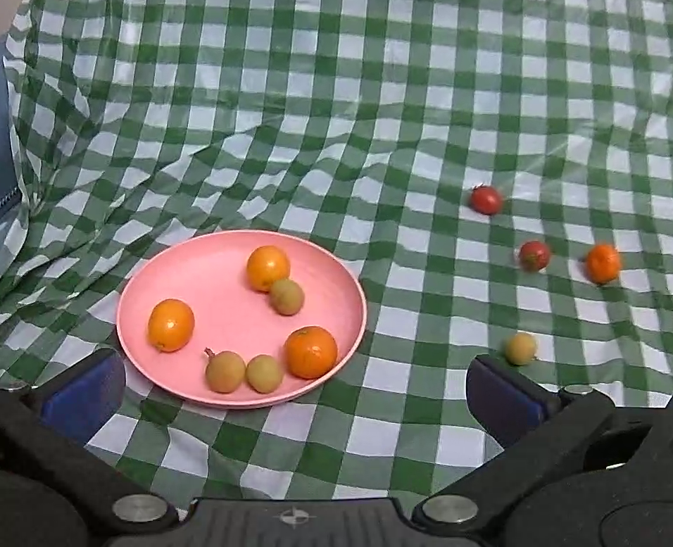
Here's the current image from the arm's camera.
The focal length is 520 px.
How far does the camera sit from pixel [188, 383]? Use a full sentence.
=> Pixel [188, 383] is at a depth of 373 mm.
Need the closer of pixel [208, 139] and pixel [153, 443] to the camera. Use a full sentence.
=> Out of pixel [208, 139] and pixel [153, 443], closest to the camera is pixel [153, 443].
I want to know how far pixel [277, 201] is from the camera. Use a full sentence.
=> The estimated depth of pixel [277, 201] from the camera is 556 mm.
